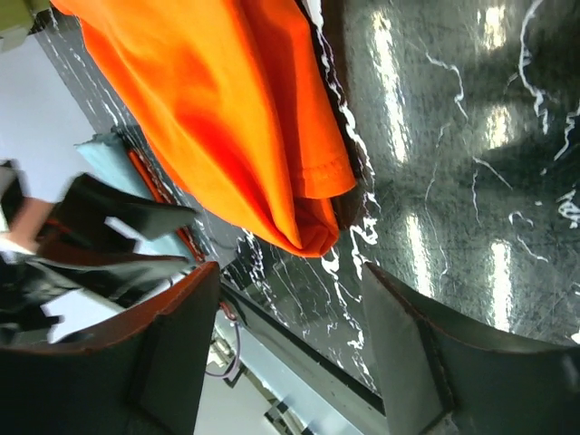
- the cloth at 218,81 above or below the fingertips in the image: above
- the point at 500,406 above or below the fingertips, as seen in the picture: below
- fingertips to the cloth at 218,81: 0.100 metres
